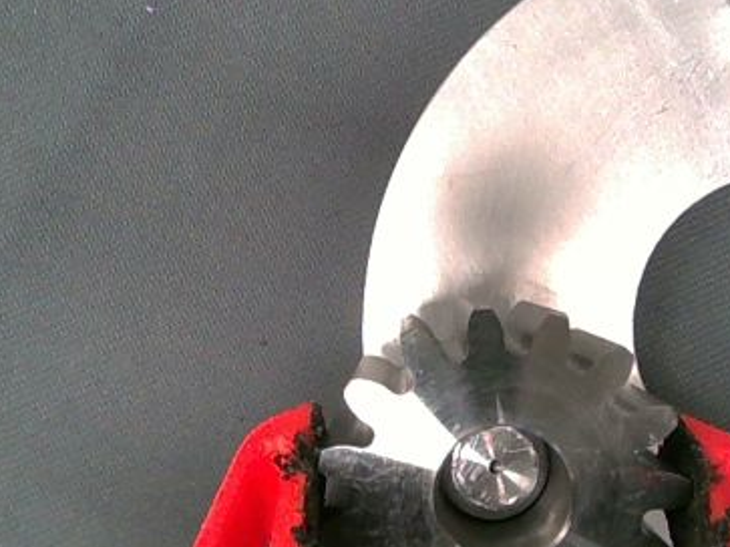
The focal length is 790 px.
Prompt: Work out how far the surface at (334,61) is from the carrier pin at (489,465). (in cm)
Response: 7.4

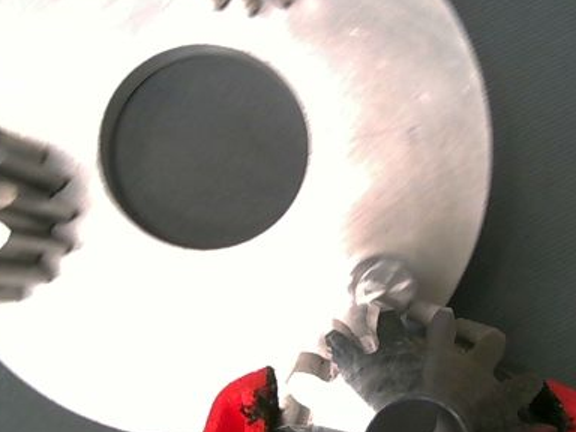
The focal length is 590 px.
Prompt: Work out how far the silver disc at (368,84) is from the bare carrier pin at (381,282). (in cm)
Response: 6.0

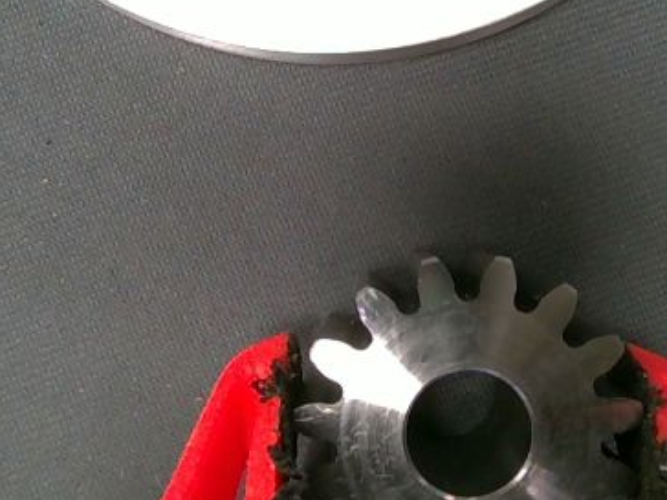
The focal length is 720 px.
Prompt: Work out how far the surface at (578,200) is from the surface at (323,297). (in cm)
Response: 4.2

